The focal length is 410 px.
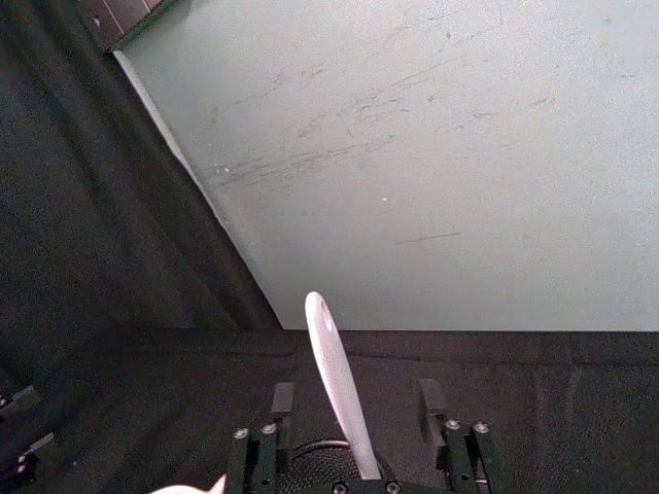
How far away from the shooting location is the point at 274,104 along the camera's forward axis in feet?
2.365

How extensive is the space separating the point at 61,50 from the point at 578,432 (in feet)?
3.161

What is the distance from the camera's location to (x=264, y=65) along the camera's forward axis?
68.8 centimetres

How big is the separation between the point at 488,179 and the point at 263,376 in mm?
440

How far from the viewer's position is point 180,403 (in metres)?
0.508

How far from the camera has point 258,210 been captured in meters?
0.884

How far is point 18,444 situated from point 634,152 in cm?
95.9

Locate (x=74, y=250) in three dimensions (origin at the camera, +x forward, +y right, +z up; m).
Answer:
(0.814, -0.514, -0.006)

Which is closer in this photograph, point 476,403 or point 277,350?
point 476,403

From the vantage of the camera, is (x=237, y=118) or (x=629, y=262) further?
(x=237, y=118)

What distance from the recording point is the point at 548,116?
1.785 ft

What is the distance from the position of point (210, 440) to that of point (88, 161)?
0.643 m

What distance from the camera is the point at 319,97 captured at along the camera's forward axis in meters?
0.675

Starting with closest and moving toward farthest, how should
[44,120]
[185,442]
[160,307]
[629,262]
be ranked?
[185,442], [629,262], [44,120], [160,307]

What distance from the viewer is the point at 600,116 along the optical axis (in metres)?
0.518

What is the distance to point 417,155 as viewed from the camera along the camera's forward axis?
656 millimetres

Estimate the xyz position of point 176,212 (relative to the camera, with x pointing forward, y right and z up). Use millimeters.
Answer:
(898, -338, 78)

